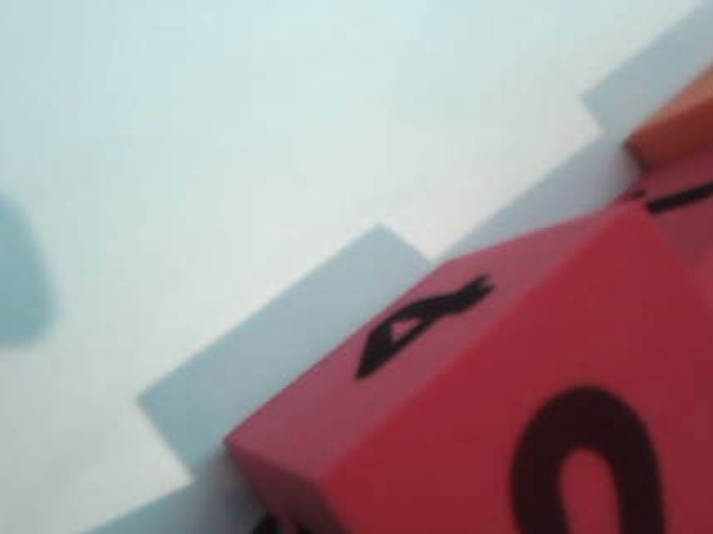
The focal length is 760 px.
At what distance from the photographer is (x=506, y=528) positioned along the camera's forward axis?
7.4 centimetres

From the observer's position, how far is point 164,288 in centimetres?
12.6

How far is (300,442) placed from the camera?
0.279 feet

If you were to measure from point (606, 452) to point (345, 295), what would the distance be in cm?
6.5

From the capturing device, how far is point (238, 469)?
4.99 inches

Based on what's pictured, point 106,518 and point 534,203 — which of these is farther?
point 534,203

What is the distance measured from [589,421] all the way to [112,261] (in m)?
0.08

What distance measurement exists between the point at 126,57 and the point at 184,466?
2.70 inches

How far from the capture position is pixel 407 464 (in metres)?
0.07

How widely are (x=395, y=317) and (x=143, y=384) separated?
1.66 inches

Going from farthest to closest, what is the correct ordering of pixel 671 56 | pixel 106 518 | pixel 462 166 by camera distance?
pixel 671 56, pixel 462 166, pixel 106 518

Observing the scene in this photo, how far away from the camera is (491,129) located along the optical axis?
0.15 m

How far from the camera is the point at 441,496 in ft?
0.24

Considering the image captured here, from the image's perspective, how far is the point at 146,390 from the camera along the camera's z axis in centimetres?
12.3

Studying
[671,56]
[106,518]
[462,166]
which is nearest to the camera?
[106,518]

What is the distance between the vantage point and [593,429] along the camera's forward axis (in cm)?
7.9

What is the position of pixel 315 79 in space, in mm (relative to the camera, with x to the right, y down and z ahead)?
(-8, -35, 139)

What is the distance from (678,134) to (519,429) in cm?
9.3

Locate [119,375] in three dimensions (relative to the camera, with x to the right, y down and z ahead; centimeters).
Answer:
(-3.8, 1.7, 12.2)

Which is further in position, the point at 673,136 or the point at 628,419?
the point at 673,136

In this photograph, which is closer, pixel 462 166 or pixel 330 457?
pixel 330 457

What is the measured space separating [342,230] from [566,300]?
0.06m

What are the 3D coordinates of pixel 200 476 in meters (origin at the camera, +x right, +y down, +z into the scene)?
(-0.025, 0.034, 0.125)
